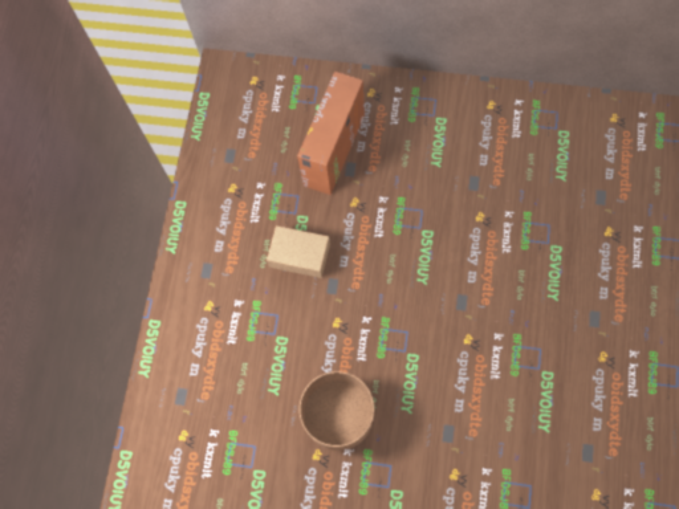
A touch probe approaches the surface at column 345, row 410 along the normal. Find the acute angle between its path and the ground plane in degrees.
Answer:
90°
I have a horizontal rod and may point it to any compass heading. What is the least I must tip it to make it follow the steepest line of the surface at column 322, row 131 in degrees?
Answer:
0°
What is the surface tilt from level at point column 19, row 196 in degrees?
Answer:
90°
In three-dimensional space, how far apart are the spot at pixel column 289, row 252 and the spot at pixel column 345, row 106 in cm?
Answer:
22.3 centimetres
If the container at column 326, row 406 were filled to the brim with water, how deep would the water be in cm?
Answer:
5.2 centimetres
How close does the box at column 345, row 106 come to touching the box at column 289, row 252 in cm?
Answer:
7.6 centimetres
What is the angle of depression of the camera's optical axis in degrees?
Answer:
71°
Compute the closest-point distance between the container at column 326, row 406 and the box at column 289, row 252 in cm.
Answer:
15.1 centimetres
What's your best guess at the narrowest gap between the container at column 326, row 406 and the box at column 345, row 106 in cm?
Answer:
28.0 centimetres
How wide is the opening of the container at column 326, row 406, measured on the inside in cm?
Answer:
9.6 centimetres
